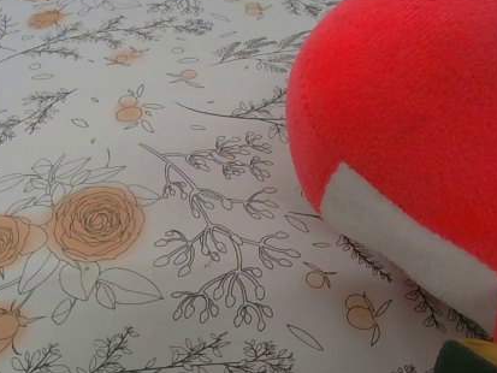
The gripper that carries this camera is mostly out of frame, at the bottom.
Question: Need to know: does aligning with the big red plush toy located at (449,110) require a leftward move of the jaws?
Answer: No

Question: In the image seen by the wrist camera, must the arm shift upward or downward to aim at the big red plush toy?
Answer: up

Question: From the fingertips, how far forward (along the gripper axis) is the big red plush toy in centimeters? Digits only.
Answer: 4.4

